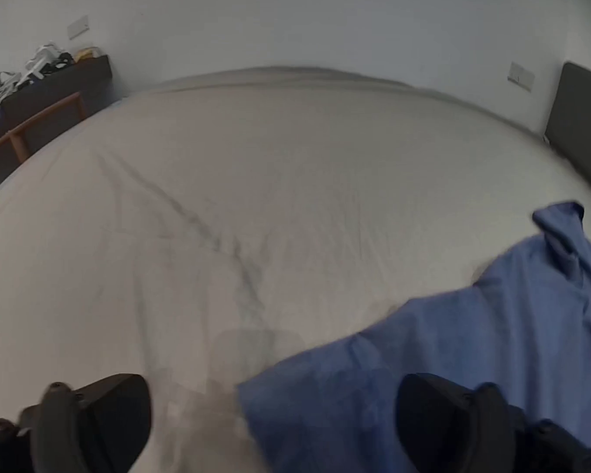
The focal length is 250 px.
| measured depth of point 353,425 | 3.6 in. |
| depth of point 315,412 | 3.7 in. |
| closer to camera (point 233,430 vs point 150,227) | Point 233,430. |
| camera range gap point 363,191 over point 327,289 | 3.4 in. |
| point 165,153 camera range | 12.1 in. |
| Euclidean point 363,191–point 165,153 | 10.5 in. |
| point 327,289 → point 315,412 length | 3.1 in. |
